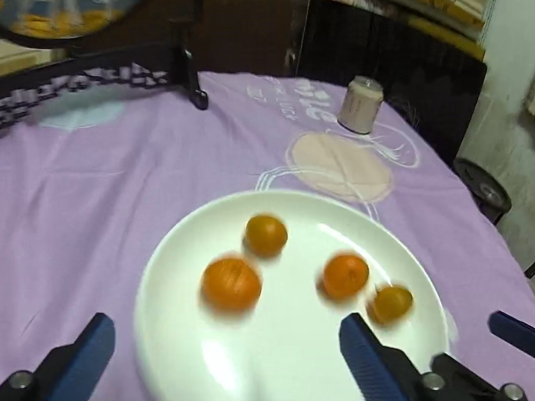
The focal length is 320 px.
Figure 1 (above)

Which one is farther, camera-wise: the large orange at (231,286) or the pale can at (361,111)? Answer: the pale can
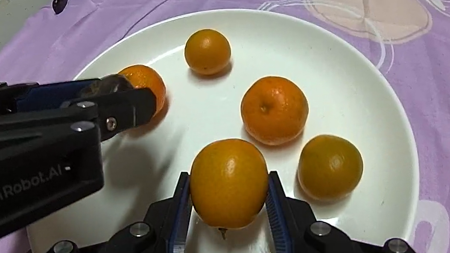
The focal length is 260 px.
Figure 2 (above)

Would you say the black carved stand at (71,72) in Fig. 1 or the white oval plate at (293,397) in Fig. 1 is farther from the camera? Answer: the black carved stand
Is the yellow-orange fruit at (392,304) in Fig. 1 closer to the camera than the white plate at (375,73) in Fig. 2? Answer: no
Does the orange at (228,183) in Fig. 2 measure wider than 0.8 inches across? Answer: yes
